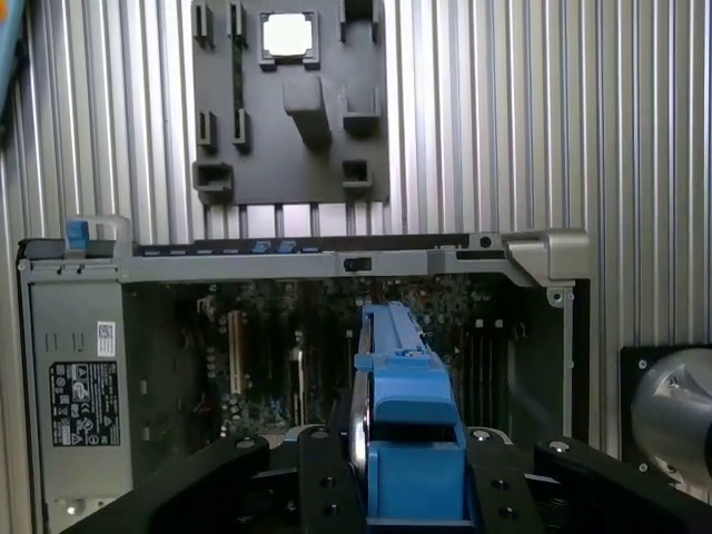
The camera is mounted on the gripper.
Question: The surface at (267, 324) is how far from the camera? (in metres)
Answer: approximately 0.471m

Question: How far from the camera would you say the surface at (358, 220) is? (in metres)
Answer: approximately 0.477m

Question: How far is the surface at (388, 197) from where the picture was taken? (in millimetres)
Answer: approximately 477mm

